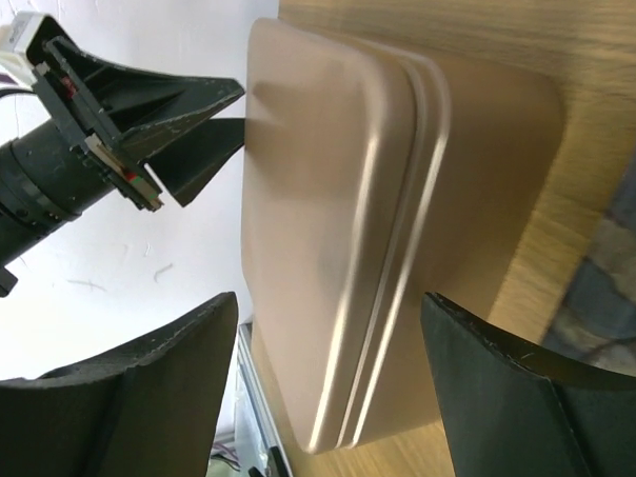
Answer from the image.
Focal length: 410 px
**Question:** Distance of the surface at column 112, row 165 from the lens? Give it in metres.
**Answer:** 0.259 m

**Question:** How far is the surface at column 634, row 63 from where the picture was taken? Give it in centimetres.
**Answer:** 12.1 cm

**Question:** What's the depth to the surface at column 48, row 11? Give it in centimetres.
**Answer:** 39.9 cm

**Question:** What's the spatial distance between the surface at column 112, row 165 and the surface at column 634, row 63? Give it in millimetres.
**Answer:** 263 mm

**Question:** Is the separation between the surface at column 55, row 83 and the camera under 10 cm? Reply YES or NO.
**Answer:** NO

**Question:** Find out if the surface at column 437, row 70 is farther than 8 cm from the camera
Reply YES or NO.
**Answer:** YES

